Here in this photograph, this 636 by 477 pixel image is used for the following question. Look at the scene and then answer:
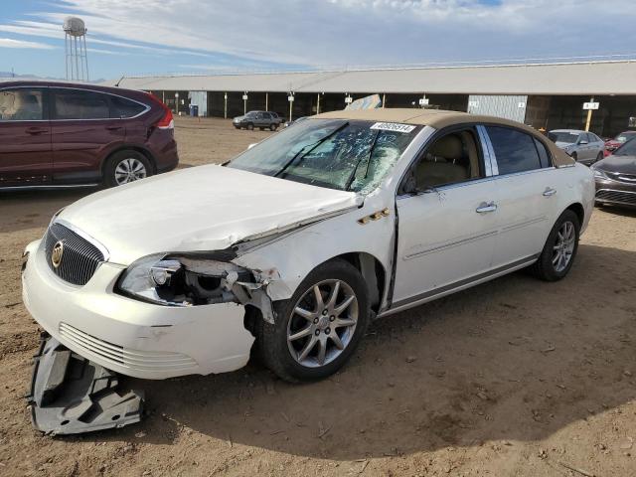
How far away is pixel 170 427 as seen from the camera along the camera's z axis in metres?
2.79

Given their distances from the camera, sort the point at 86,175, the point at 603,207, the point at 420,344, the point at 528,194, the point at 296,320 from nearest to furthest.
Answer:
the point at 296,320 < the point at 420,344 < the point at 528,194 < the point at 86,175 < the point at 603,207

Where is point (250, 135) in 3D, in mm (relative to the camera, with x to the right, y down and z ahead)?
(-4239, -6499, 33656)

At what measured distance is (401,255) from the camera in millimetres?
3576

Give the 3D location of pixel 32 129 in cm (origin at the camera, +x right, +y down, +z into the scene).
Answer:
(-406, -155, 757)

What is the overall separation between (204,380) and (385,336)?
1406 millimetres

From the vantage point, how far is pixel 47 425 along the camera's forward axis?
105 inches

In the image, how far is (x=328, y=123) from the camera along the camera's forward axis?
4402 millimetres

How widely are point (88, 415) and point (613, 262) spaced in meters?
5.82

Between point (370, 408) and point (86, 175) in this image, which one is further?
point (86, 175)

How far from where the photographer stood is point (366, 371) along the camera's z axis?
345 cm

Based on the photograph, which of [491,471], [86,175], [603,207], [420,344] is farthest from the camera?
[603,207]

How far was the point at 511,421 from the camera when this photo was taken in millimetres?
3000

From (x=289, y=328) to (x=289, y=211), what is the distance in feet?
2.23

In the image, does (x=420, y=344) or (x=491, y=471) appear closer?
(x=491, y=471)

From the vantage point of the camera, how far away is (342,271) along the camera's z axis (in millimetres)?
3170

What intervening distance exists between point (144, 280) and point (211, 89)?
64.9m

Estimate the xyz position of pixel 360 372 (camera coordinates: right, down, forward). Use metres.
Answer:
(0.27, 0.86, 3.43)

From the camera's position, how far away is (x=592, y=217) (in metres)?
9.09

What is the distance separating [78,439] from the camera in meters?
2.64

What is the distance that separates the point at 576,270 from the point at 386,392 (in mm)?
3602

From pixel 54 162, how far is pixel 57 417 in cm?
600
